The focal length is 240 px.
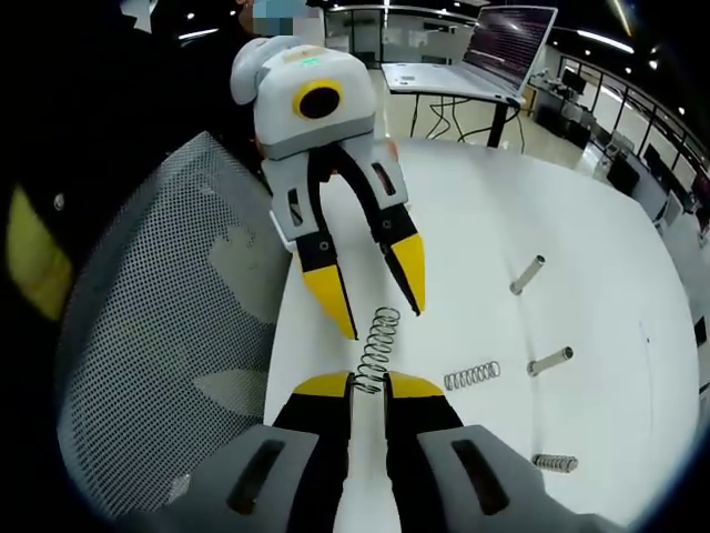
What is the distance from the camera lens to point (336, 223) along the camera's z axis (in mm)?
294

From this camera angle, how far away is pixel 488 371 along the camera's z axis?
0.605ft

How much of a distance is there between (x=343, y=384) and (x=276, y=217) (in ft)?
0.349

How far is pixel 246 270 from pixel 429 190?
27.5 centimetres

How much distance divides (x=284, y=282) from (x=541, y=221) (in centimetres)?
39.7

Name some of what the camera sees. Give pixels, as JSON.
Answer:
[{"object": "spring", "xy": [377, 339]}]

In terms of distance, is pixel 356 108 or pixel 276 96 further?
pixel 356 108

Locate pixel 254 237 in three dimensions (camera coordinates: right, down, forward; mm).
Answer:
(-119, -38, 234)

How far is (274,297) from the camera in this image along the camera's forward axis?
25.4 cm

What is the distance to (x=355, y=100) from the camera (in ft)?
0.350

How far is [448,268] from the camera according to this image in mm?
251

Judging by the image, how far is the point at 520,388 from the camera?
170 mm

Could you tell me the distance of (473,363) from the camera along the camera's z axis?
0.191 m

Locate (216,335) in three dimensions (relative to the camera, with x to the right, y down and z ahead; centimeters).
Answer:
(-13.6, 5.9, 18.0)

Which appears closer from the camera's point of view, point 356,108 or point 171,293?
point 356,108

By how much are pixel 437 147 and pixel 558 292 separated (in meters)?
0.356

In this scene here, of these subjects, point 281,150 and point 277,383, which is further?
point 277,383

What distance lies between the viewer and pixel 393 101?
2539 millimetres
